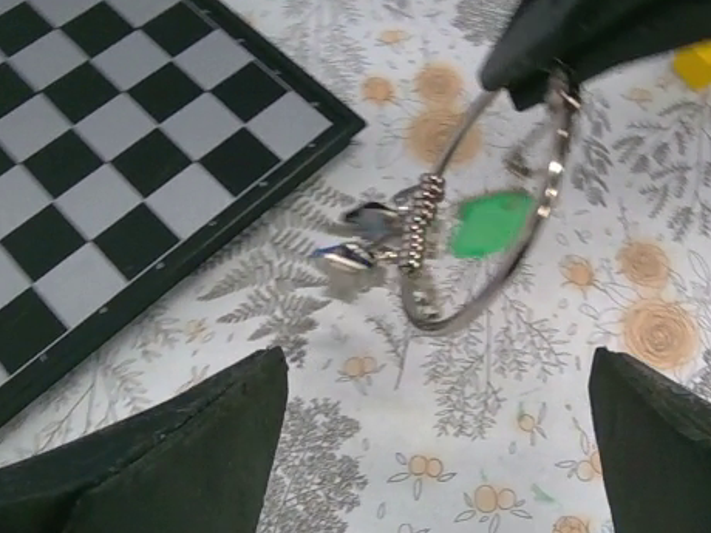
| point column 411, row 396 vs point column 274, row 25 nearer camera | Point column 411, row 396. |
| closer one (point column 350, row 156, point column 408, row 464) | Point column 408, row 464. |
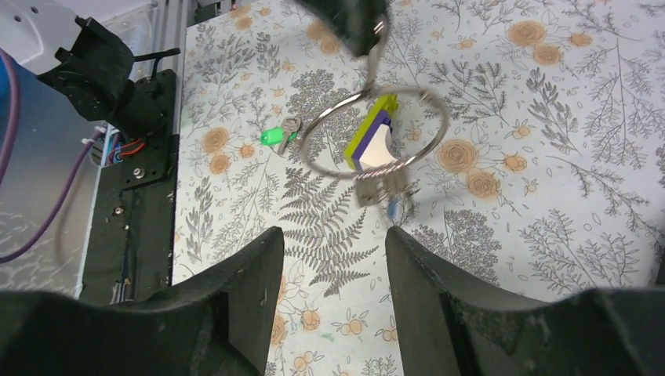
| point column 227, row 103 vs point column 105, row 276 nearer camera | Point column 105, row 276. |
| closer one (point column 198, row 187, point column 487, row 221) | Point column 487, row 221. |
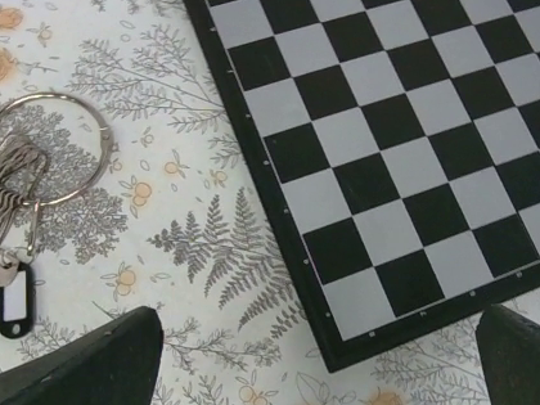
| closer one (point column 48, row 286, point column 199, row 49) | Point column 48, row 286. |
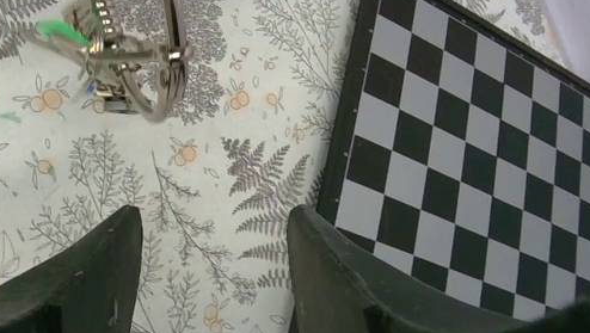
| closer one (point column 35, row 108, point column 489, row 162) | Point column 35, row 108. |
